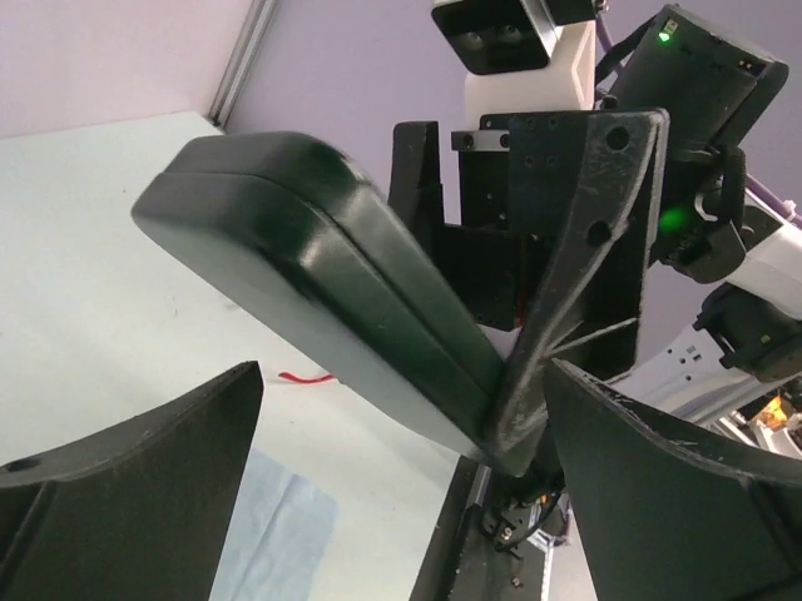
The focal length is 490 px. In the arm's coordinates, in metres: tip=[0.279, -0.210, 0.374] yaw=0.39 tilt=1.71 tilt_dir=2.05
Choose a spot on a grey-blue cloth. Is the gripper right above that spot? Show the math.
Grey-blue cloth: pixel (282, 520)
Spot straight below the gripper: (399, 362)
Offset right in the picture ≈ 0.091 m (as if seen from straight overhead; perspective puts the point's pixel left of the landing spot)
Offset up in the picture ≈ 0.122 m (as if seen from straight overhead; perspective puts the point's pixel below the landing spot)
Picture right, in the arm's axes = (cos(yaw), sin(yaw)) = (cos(0.39), sin(0.39)) = (0.925, 0.380)
Picture up, in the arm's axes = (-sin(yaw), cos(yaw)) = (-0.380, 0.925)
Move = offset right · picture right + offset up · picture up = 0.091 · (0.925, 0.380) + 0.122 · (-0.380, 0.925) = (0.038, 0.147) m
Goal = tip + move = (0.279, -0.210) + (0.038, 0.147) = (0.317, -0.063) m
Length of the move = √(0.038² + 0.147²) = 0.152 m
Lined up (within 0.02 m)? 0.152 ≥ 0.02, so no
